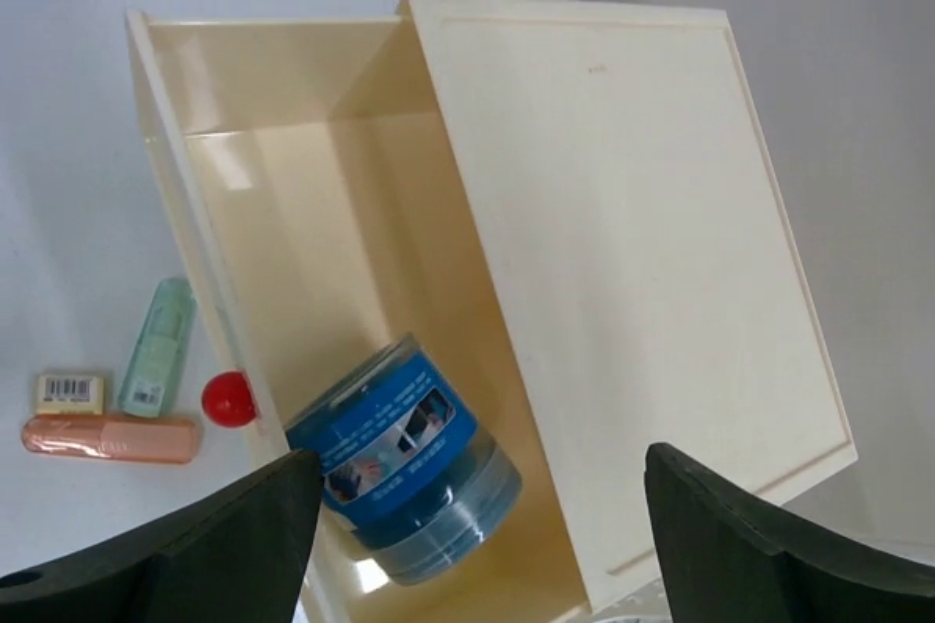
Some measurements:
Prompt: Which direction, left or right, is a sideways-moving arm going if it passes over the yellow eraser before the blue cylindrical jar?
Response: right

Prompt: If the picture were mirrored vertically, on which side of the yellow eraser would the blue cylindrical jar show up, right or left?
Response: right

